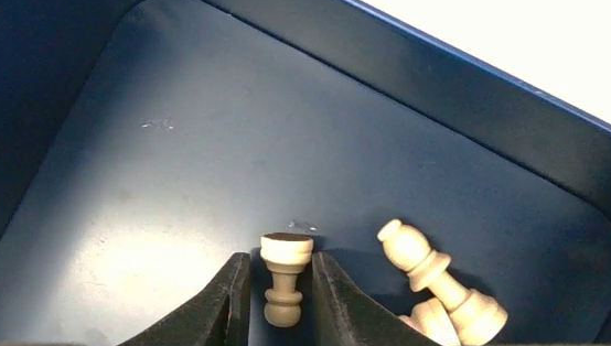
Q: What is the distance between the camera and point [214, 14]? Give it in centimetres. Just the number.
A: 16.5
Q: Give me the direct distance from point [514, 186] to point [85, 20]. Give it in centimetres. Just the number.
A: 14.0
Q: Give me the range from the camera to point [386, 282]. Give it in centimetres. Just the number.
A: 14.9
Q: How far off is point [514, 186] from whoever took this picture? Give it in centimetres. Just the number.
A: 15.0
